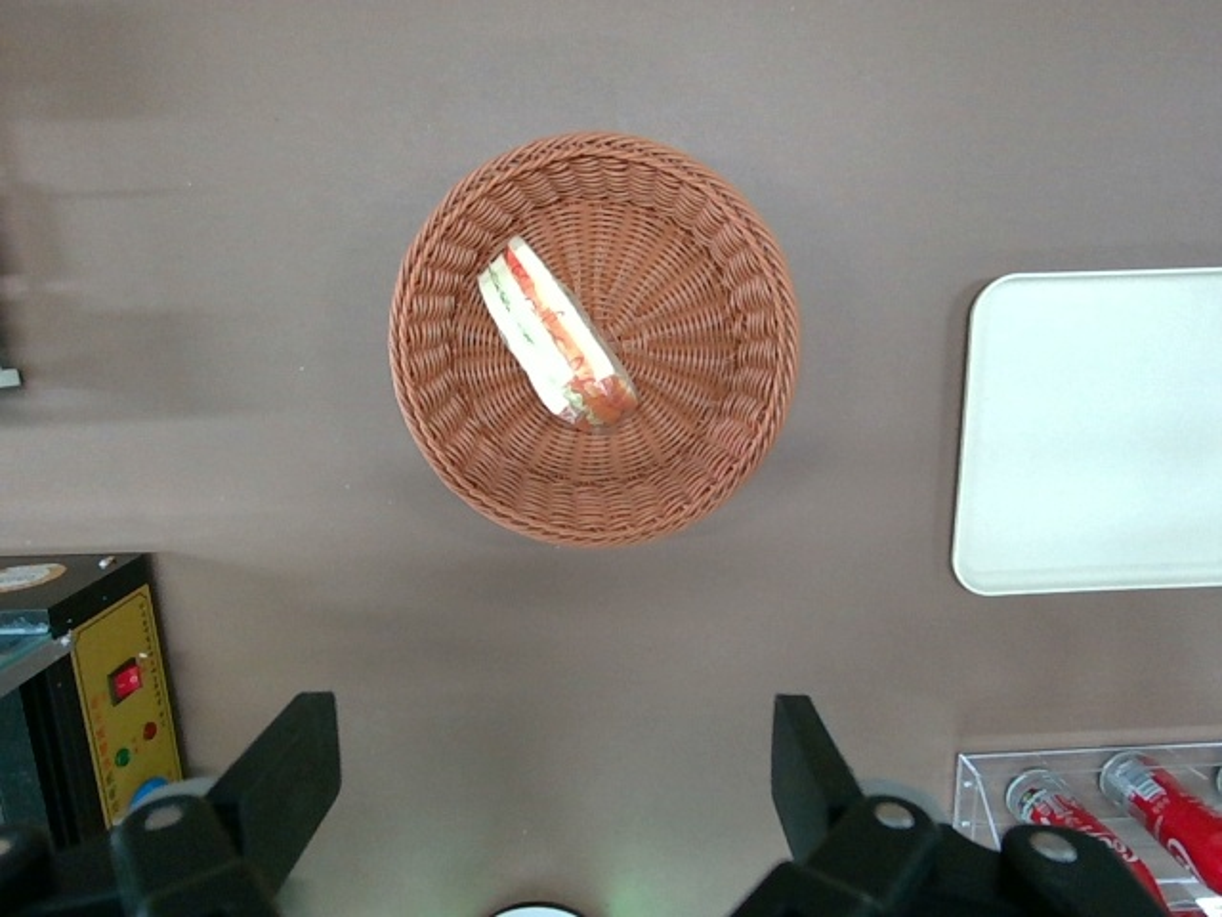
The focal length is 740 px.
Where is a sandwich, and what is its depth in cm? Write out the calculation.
Position in the image: (554, 339)
Opposite edges: (518, 361), (584, 316)
Span in pixels = sqrt((584 - 518)**2 + (361 - 316)**2) = 80 px
True span ~ 5.3 cm
Depth = focal length * true span / span in pixels = 740 * 5.3 / 80 = 49.0 cm
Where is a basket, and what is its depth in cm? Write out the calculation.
Position in the image: (707, 266)
Opposite edges: (592, 134), (592, 545)
Span in pixels = 545 - 134 = 411 px
True span ~ 29.0 cm
Depth = focal length * true span / span in pixels = 740 * 29.0 / 411 = 52.2 cm
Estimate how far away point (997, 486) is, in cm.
61.5
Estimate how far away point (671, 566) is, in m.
0.63
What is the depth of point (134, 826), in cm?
10.1
